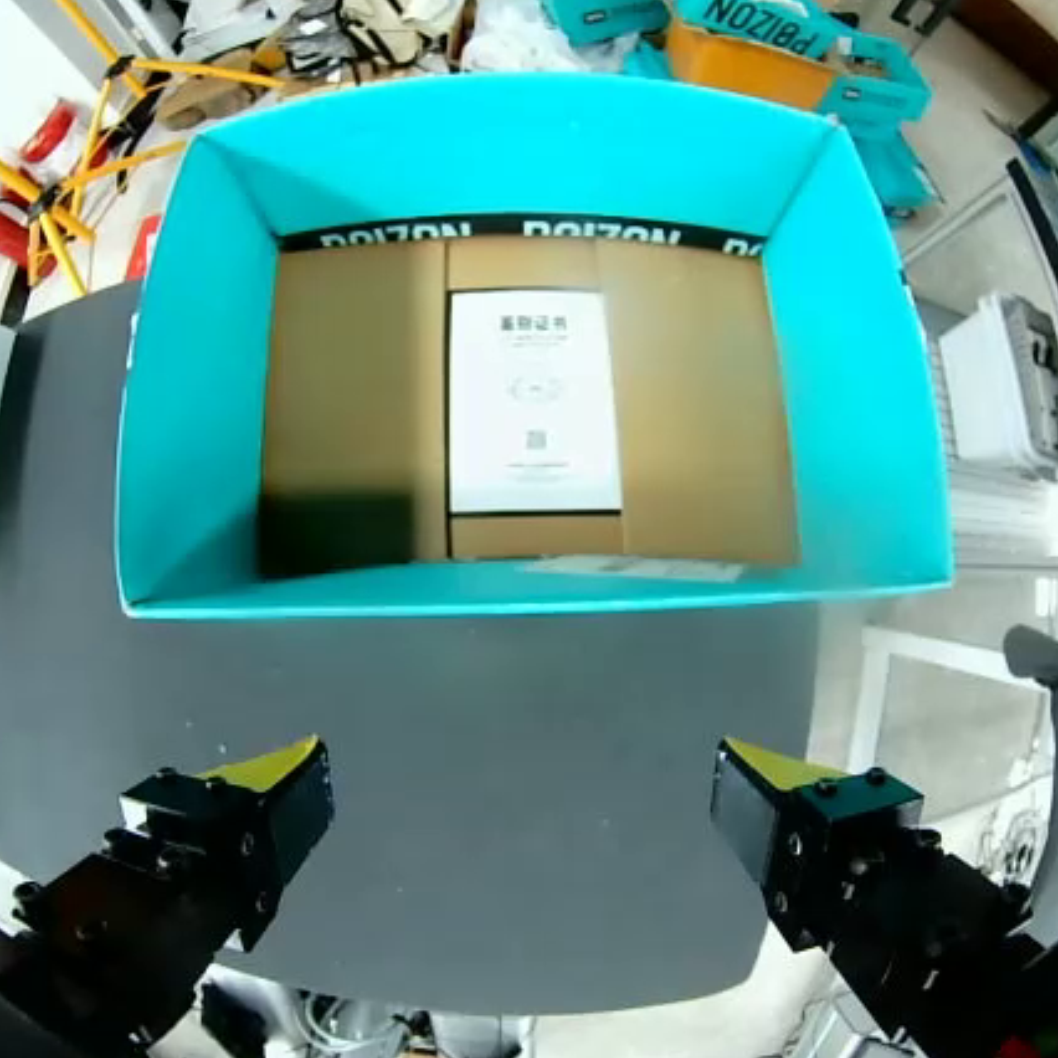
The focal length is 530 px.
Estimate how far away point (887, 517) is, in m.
0.250
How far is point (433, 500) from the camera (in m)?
0.346
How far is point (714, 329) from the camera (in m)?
0.343
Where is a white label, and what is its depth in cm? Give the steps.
Position in the image: (532, 401)
Edges: (448, 403), (612, 403)
Size in pixels = 612 − 448 = 164 px
Actual size ≈ 11.2 cm
Distance = focal length × actual size / size in pixels = 530 × 11.2 / 164 = 36.2 cm
